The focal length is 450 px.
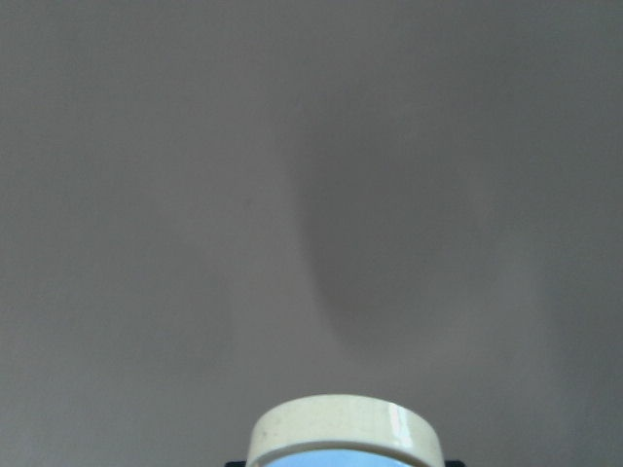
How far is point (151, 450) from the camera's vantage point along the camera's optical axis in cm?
21.4

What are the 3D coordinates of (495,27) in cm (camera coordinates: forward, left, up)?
(21.7, -8.9, 10.0)

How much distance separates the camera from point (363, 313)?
223mm

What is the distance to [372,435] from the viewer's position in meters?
0.116

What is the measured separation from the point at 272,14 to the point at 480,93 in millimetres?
106

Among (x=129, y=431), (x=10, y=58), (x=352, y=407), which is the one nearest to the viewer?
(x=352, y=407)

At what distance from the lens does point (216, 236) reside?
0.207 metres

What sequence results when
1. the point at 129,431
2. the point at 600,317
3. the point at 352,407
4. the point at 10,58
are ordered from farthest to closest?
the point at 600,317 → the point at 129,431 → the point at 10,58 → the point at 352,407

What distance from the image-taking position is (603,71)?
23.0 cm

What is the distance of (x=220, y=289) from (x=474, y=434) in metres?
0.157

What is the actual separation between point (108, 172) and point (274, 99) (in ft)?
0.259

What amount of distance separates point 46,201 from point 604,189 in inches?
10.72

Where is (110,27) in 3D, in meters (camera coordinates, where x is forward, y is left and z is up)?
(0.188, 0.084, 0.087)

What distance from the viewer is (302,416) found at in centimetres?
12.2

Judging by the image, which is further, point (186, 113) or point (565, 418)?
point (565, 418)

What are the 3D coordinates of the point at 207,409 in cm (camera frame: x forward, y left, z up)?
(21.6, 5.0, -8.3)

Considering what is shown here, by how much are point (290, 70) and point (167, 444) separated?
18.4 centimetres

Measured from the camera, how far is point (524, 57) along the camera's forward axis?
222 millimetres

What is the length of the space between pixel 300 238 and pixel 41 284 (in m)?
0.115

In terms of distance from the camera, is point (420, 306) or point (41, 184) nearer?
point (41, 184)

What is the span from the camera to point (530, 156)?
229mm

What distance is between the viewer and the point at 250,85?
0.201 meters

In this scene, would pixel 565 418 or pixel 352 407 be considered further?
pixel 565 418
